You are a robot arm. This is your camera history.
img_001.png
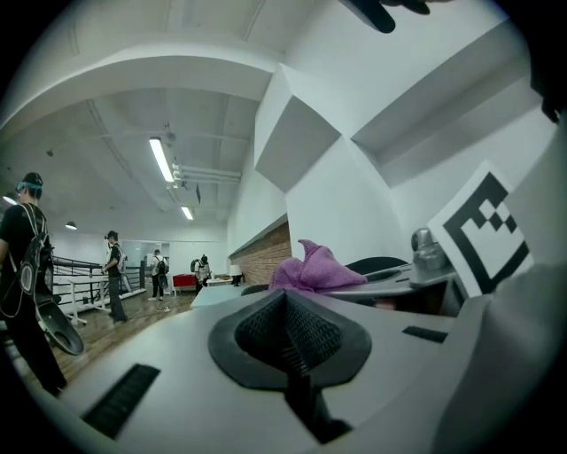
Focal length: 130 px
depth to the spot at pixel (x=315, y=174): 47.3 centimeters
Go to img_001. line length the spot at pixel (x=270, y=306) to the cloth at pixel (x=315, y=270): 5.6 centimeters
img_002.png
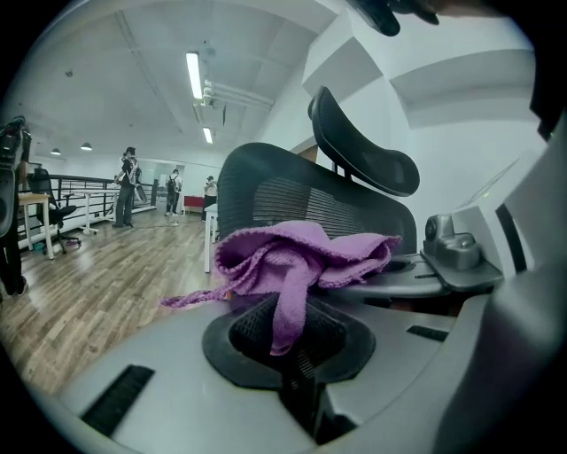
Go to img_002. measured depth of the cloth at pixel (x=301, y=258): 9.7 centimeters
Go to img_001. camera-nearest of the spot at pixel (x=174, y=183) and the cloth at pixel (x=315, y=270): the cloth at pixel (x=315, y=270)
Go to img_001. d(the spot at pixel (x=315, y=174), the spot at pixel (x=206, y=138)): 235.3 centimeters
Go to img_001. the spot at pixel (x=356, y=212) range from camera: 32.7 centimeters
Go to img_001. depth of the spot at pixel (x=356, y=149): 34.9 centimeters
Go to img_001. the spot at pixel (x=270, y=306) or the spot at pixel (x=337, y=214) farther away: the spot at pixel (x=337, y=214)
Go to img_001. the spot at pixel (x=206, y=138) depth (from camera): 182.2 centimeters
